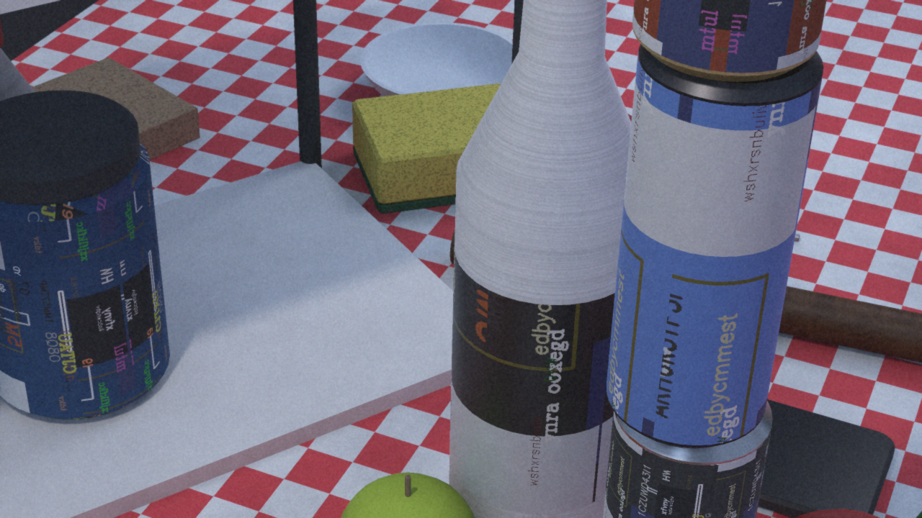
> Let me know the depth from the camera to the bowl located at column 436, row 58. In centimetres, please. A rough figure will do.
Maybe 107 cm.
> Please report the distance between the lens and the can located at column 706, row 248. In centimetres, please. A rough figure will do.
About 47 cm.
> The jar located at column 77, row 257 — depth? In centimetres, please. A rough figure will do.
It's roughly 71 cm from the lens.
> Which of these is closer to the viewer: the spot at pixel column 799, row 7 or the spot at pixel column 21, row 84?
I'd say the spot at pixel column 799, row 7.
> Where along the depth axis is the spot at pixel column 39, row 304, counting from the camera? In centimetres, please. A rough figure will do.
It's about 72 cm away.
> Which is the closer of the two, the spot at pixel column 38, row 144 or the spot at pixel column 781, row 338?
Should be the spot at pixel column 38, row 144.
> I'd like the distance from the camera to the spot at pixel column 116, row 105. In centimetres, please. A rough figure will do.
Looks like 74 cm.
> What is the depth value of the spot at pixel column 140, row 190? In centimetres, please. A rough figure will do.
The depth is 72 cm.
